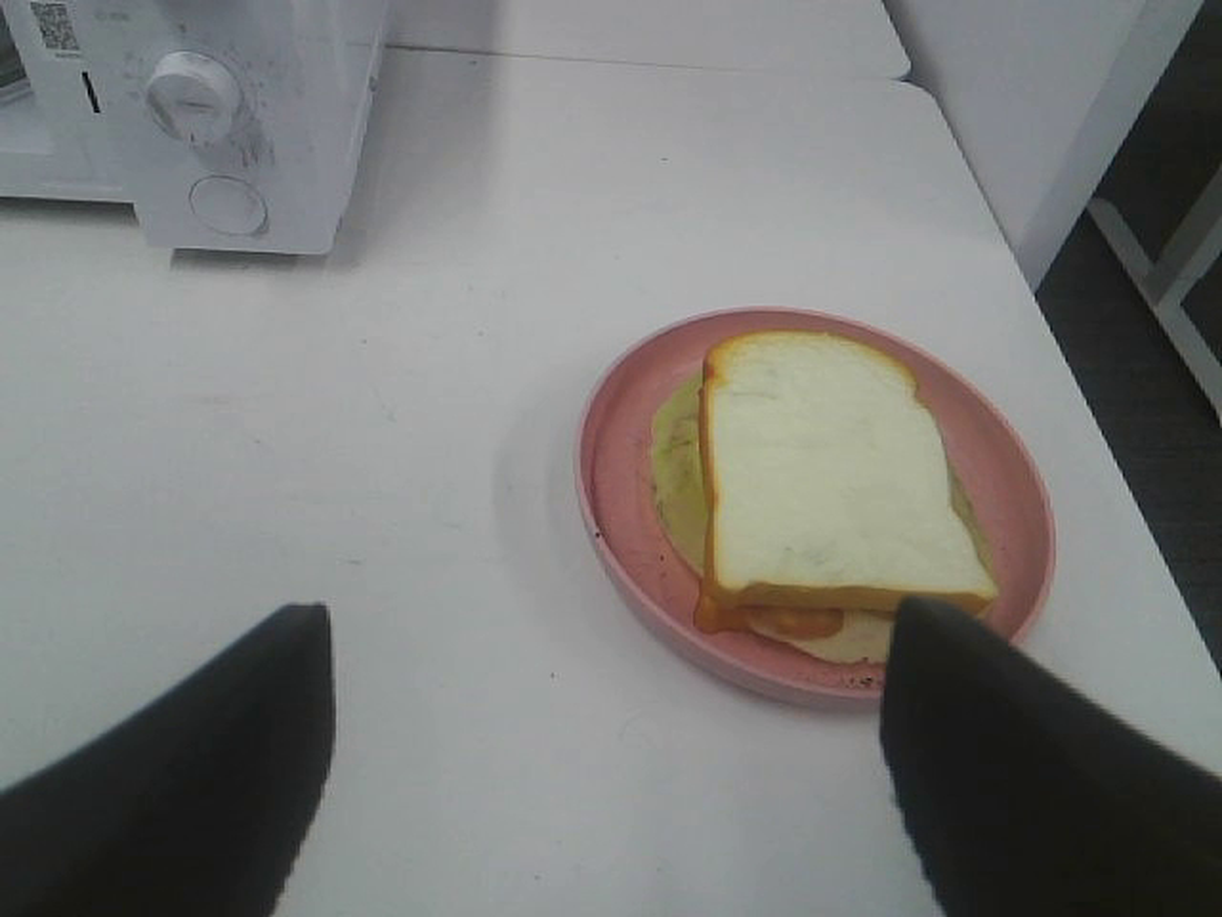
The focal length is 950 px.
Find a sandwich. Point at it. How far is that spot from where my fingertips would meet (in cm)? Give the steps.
Where the fingertips would meet: at (612, 668), depth ~ 12.0 cm
Sandwich: at (812, 501), depth ~ 37.9 cm
Ahead = object depth - fingertip depth = 37.9 - 12.0 = 25.9 cm
Right of the fingertips ~ 8.0 cm
Down from the fingertips ~ 0.1 cm
Distance = sqrt(ahead**2 + right**2 + down**2) = sqrt(25.9**2 + 8.0**2 + 0.1**2) = 27.1 cm
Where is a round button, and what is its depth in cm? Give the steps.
Position in the image: (226, 205)
Edges: (191, 205), (264, 205)
Apparent size = 264 - 191 = 73 px
Real size ~ 3.5 cm
Distance from the camera = focal length * real size / apparent size = 950 * 3.5 / 73 = 45.5 cm
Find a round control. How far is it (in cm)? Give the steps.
Position in the image: (193, 94)
Edges: (173, 137), (213, 58)
Apparent size = sqrt((213 - 173)**2 + (137 - 58)**2) = 89 px
Real size ~ 3.9 cm
Distance from the camera = focal length * real size / apparent size = 950 * 3.9 / 89 = 41.6 cm
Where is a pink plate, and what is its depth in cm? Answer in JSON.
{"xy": [999, 476], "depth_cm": 44.0}
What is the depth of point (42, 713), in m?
0.352
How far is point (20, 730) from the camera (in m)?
0.347
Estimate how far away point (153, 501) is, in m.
0.416
